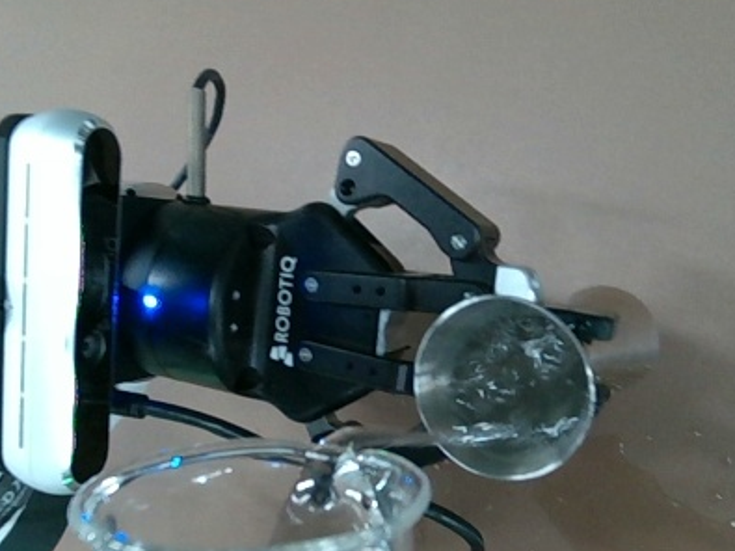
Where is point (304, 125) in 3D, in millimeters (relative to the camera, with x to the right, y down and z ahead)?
(-47, -108, 535)

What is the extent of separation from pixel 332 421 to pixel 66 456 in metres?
0.110

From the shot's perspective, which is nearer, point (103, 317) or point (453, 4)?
point (103, 317)

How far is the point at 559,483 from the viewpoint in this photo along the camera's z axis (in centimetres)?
41.2

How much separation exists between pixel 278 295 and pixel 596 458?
239mm

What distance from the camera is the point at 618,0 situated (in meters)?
0.418

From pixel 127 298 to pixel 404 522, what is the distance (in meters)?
0.168

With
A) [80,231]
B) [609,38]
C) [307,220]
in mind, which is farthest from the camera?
[609,38]

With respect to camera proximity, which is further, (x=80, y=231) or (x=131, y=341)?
(x=131, y=341)

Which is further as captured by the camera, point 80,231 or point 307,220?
point 307,220

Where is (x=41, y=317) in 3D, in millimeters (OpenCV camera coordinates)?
(-106, 14, 229)

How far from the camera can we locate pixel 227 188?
57.2cm

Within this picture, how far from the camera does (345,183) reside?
266 mm

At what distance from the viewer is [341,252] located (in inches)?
9.68

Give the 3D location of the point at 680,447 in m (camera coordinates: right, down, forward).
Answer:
(0.164, 0.091, 0.379)

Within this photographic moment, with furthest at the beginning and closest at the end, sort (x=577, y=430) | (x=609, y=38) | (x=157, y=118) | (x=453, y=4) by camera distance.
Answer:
(x=157, y=118) > (x=453, y=4) > (x=609, y=38) > (x=577, y=430)

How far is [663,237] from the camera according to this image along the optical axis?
394 millimetres

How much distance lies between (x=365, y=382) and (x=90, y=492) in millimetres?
130

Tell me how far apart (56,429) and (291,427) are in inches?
11.73

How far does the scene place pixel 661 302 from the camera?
390 mm

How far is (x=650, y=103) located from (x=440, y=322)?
0.257 m

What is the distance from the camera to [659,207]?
39.6 centimetres

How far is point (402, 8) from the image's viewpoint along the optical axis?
0.496 meters
